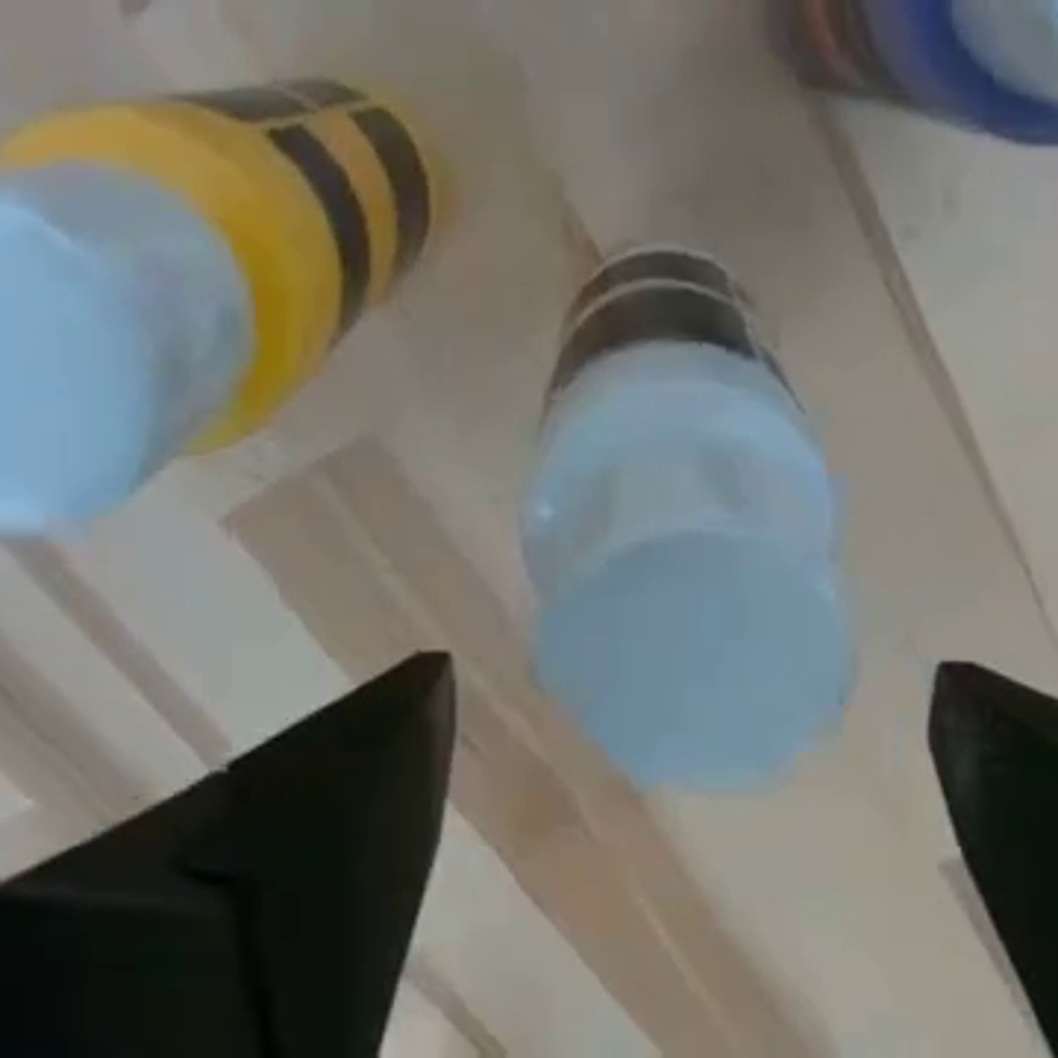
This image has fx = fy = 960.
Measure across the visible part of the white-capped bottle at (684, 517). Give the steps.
Actual size ≈ 3.0 cm
Edge pixels: (524, 535), (834, 502)
Apparent size = √((834 − 524)² + (535 − 502)²) = 312 px
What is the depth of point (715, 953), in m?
0.237
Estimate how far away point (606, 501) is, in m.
0.086
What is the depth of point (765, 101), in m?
0.150
